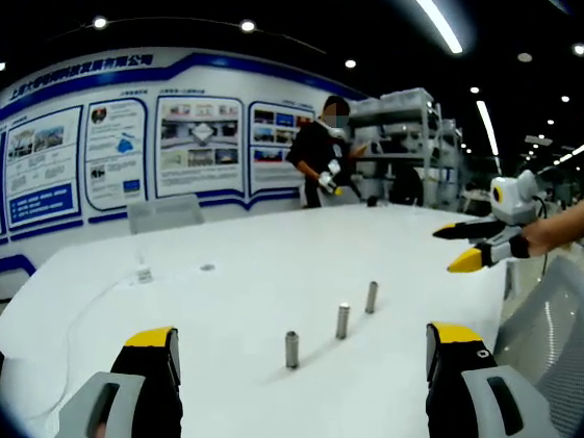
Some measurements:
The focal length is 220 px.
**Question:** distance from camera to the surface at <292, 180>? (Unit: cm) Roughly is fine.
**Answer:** Looks like 275 cm.

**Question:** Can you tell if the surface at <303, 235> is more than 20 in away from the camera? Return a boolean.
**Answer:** true

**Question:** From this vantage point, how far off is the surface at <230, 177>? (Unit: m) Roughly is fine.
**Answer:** That's 2.29 m.

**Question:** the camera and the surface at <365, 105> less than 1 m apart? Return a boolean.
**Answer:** false

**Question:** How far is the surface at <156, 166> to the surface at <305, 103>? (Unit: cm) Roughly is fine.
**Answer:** Somewhere around 200 cm.

